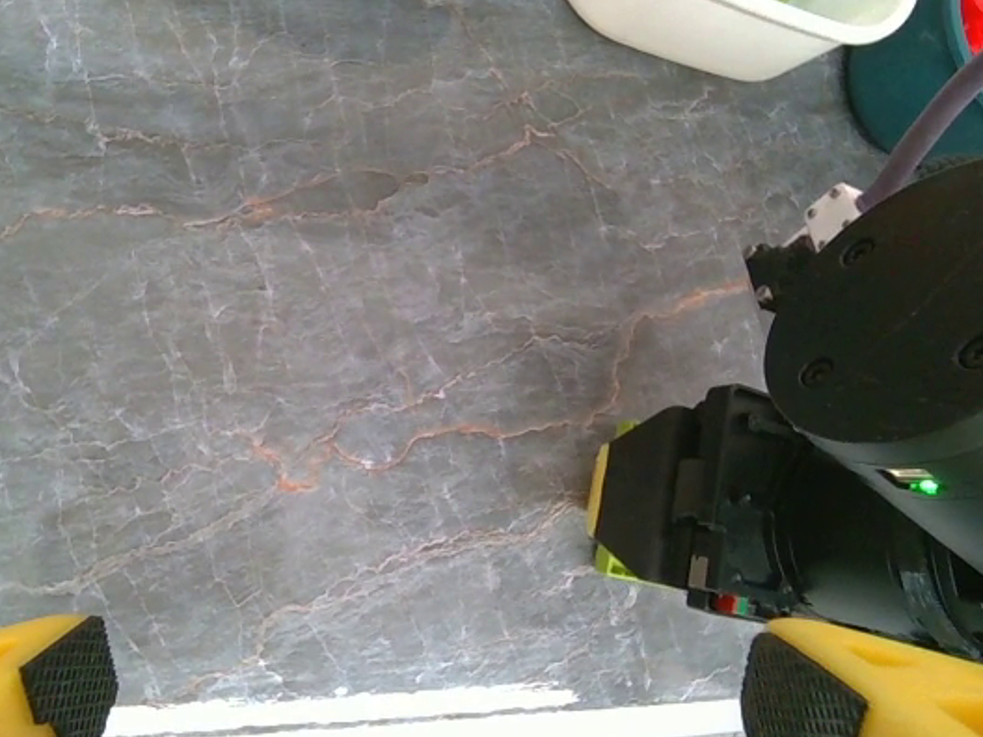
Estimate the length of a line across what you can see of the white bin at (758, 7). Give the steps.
Real span ≈ 14.6 cm
Endpoints: (574, 7), (911, 7)
Span in the image = 911 - 574 = 337 px
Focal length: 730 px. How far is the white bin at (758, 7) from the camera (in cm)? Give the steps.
Depth = focal length × real span / span in the image = 730 × 14.6 / 337 = 31.6 cm
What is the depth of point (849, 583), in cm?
19.3
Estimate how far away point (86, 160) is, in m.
0.250
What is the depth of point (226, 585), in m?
0.252
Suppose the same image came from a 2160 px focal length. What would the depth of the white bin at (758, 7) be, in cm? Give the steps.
Depth = focal length × real span / span in the image = 2160 × 14.6 / 337 = 93.6 cm
